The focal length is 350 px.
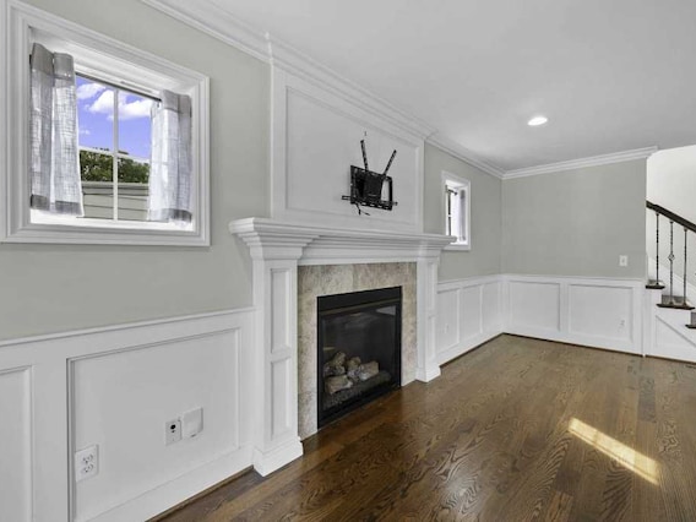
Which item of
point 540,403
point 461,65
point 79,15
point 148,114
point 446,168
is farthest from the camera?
point 446,168

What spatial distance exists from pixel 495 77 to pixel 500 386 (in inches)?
99.1

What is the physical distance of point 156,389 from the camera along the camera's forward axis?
167 cm

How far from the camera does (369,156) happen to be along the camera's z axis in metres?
2.76

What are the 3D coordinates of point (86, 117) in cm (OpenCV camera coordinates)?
(-113, -62, 156)

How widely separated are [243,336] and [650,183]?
582cm

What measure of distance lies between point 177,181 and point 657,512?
2.74 m

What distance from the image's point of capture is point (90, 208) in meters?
1.58

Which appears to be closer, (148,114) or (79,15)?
(79,15)

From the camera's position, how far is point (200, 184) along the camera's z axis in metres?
1.78

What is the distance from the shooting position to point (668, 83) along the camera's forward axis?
2375 mm

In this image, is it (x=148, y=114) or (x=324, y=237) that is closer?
(x=148, y=114)

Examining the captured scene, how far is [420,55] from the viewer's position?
84.0 inches

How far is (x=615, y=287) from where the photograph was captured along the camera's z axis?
4077 mm

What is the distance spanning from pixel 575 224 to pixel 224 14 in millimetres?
4432

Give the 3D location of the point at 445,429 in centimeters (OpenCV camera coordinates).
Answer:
(67, 115, 238)

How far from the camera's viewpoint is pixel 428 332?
11.0 ft

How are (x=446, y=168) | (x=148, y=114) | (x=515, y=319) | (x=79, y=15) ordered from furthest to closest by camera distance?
1. (x=515, y=319)
2. (x=446, y=168)
3. (x=148, y=114)
4. (x=79, y=15)

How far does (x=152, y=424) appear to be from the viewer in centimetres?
166

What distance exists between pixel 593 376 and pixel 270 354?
3.12 meters

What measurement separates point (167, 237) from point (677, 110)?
3.91m

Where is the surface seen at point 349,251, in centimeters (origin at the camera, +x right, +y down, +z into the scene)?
(2, -7, 253)

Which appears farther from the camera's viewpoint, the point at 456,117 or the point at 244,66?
the point at 456,117
